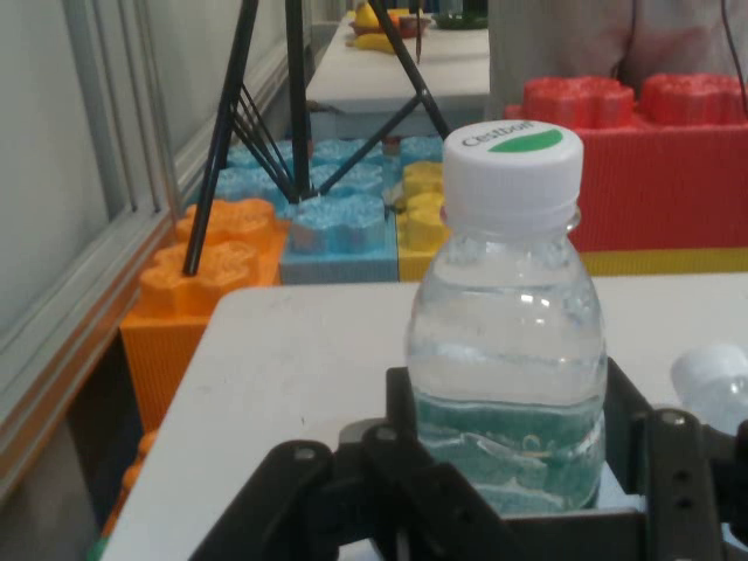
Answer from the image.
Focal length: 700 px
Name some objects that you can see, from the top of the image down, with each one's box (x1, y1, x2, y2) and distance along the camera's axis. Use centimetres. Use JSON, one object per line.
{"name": "black metal tripod", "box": [183, 0, 450, 276], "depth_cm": 81.1}
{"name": "yellow banana", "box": [349, 33, 394, 55], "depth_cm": 175.6}
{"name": "red toy block", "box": [505, 75, 748, 252], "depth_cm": 82.8}
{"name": "red toy block", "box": [522, 77, 635, 129], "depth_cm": 80.9}
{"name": "blue toy block", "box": [400, 137, 443, 169], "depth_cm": 116.7}
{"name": "blue toy block", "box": [312, 139, 385, 166], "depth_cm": 116.5}
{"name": "blue toy block", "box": [227, 140, 293, 173], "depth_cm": 114.9}
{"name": "yellow toy block", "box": [403, 161, 443, 199], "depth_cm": 103.2}
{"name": "blue toy block", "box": [310, 164, 385, 198], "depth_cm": 103.2}
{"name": "blue toy block", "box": [215, 167, 295, 219], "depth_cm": 101.9}
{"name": "yellow toy block", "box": [397, 192, 450, 282], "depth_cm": 89.0}
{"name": "blue toy block", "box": [280, 194, 397, 285], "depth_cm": 88.1}
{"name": "orange toy block", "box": [120, 200, 288, 431], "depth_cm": 82.5}
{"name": "yellow toy block", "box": [581, 248, 748, 276], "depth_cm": 86.8}
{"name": "orange toy block", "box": [102, 431, 158, 538], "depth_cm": 68.9}

